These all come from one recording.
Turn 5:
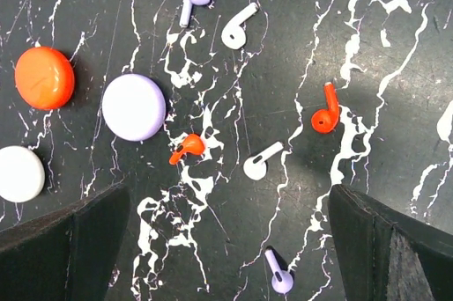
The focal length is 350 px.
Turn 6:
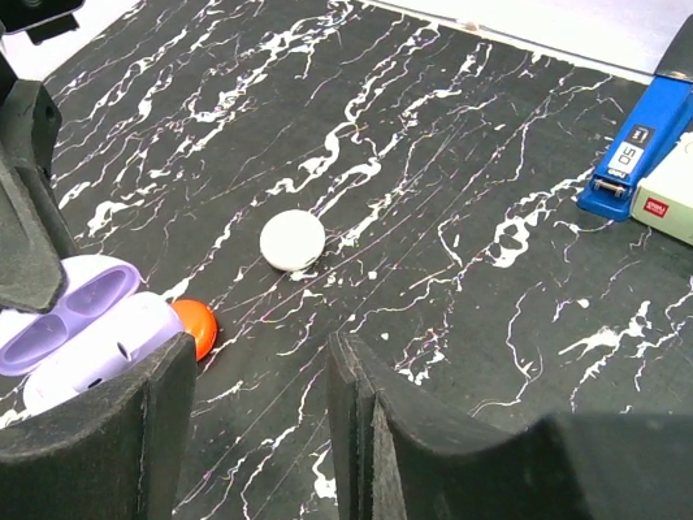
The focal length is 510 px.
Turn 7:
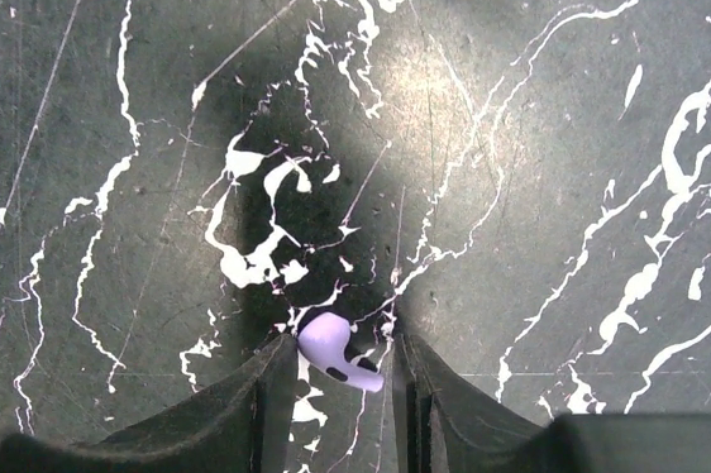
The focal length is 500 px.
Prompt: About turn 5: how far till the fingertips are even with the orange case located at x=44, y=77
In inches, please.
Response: About 5.2 inches.

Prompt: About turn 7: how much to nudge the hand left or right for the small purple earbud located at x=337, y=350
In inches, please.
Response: Left: 0.1 inches.

